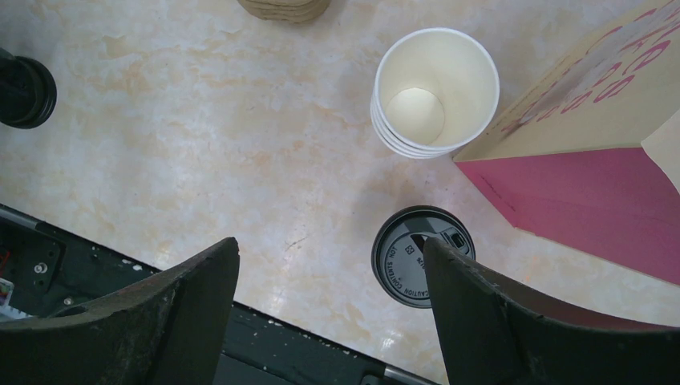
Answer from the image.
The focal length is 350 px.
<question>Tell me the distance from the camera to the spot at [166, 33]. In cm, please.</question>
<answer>42.5</answer>
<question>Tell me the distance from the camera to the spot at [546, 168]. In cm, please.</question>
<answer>21.7</answer>
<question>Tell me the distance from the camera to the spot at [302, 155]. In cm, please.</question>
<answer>41.9</answer>
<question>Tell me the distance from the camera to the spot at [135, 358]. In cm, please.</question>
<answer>7.1</answer>
